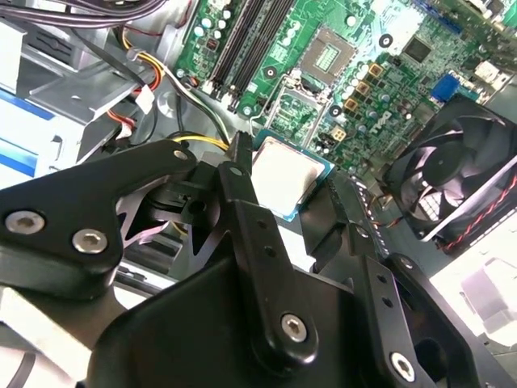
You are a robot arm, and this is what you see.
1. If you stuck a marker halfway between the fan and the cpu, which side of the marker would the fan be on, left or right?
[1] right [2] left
[1] right
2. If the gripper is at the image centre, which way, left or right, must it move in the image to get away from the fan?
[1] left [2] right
[1] left
